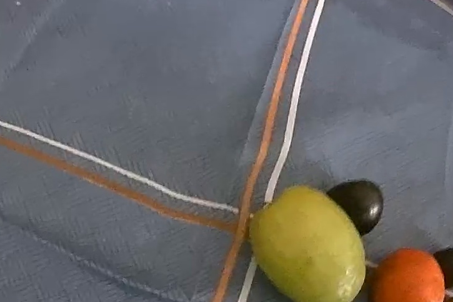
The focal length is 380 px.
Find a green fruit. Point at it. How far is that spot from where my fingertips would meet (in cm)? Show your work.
Where the fingertips would meet: pixel (191, 295), depth ≈ 13.1 cm
Green fruit: pixel (306, 246), depth ≈ 12.5 cm
Ahead = object depth - fingertip depth = 12.5 - 13.1 = -0.6 cm
Right of the fingertips ≈ 3.9 cm
Down from the fingertips ≈ -1.8 cm
Straight-line distance = sqrt(ahead^2 + right^2 + down^2) = sqrt((-0.6)^2 + 3.9^2 + (-1.8)^2) = 4.3 cm
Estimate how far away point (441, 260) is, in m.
0.152
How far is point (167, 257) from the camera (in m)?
0.148
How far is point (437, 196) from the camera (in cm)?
17.4
